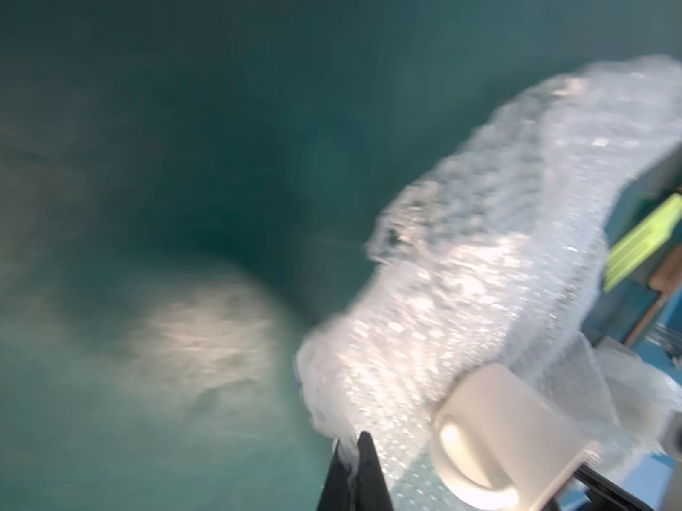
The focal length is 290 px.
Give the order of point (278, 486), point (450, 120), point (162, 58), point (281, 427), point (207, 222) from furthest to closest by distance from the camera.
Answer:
point (278, 486)
point (281, 427)
point (450, 120)
point (207, 222)
point (162, 58)

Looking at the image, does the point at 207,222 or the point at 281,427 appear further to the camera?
the point at 281,427

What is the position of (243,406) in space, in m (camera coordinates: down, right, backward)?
(0.064, -0.044, -0.130)

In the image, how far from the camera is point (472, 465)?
175 mm

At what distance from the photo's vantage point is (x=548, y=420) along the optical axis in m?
0.17

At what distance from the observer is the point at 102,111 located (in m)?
0.07

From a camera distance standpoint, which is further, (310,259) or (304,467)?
(304,467)

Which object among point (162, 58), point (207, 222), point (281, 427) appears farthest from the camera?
point (281, 427)

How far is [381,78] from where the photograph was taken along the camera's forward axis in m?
0.09

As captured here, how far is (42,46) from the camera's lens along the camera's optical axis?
0.198ft

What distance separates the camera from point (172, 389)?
0.11 metres

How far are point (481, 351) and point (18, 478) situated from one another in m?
0.22

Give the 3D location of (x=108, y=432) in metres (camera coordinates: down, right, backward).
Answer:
(0.059, -0.083, -0.105)

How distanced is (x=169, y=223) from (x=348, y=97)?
0.06m

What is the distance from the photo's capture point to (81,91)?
0.07 m

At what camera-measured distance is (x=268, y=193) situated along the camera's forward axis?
0.09 metres

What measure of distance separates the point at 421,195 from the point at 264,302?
0.07m

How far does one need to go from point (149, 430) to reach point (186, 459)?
0.03m

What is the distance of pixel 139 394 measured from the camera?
4.10 inches

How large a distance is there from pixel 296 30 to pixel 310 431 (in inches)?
6.80

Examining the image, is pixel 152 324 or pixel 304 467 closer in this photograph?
pixel 152 324

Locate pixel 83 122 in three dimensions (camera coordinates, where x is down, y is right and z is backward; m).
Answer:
(-0.028, -0.057, -0.068)

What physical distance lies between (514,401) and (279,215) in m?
0.19
